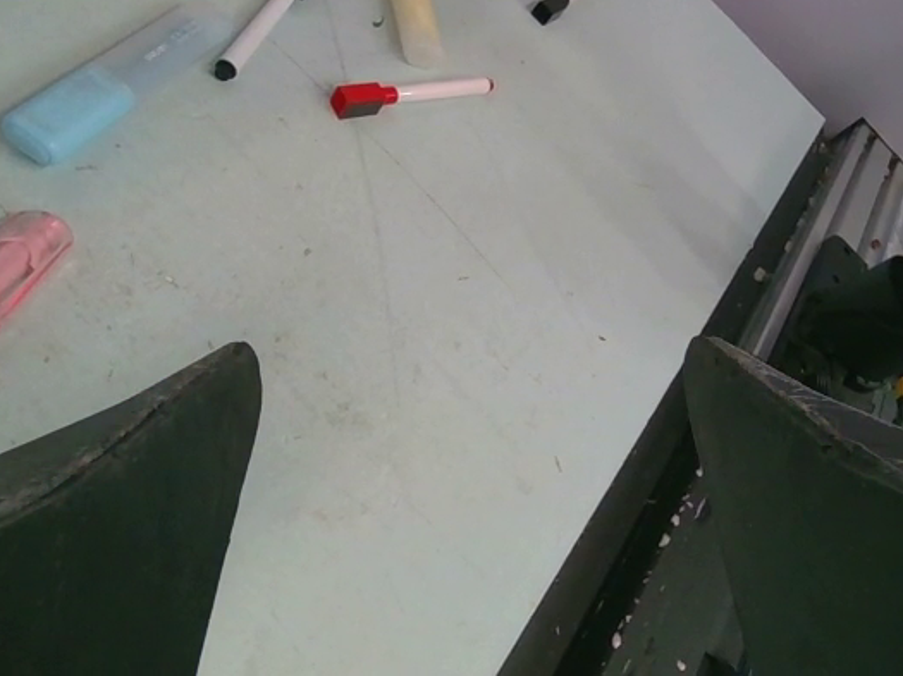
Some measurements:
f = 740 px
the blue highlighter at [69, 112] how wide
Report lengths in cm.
2.5 cm or so.
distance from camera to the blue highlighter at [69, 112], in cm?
27.0 cm from the camera.
